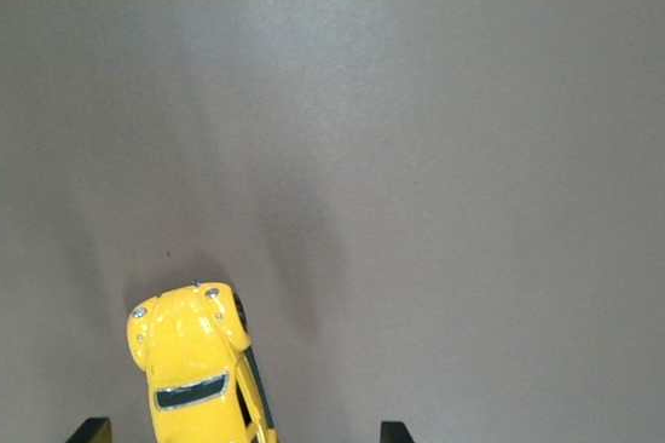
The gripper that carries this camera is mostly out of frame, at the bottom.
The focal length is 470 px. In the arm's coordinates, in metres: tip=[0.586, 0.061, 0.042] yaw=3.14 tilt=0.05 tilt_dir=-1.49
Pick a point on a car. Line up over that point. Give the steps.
Car: pixel (203, 401)
Where the gripper would land: (254, 404)
Error right in the picture ≈ -0.019 m
Error up in the picture ≈ 0.005 m
Picture right, in the arm's axes = (cos(yaw), sin(yaw)) = (cos(3.14), sin(3.14)) = (-1.000, 0.002)
Picture up, in the arm's axes = (-sin(yaw), cos(yaw)) = (-0.002, -1.000)
Move = error right * picture right + error up * picture up = -0.019 * (-1.000, 0.002) + 0.005 * (-0.002, -1.000) = (0.019, -0.005) m
Goal = tip + move = (0.586, 0.061) + (0.019, -0.005) = (0.605, 0.056) m
Distance to move = sqrt(0.019^2 + (-0.005)^2) = 0.01965 m
Lined up to begin with (within 0.02 m)? 0.01965 < 0.02, so yes
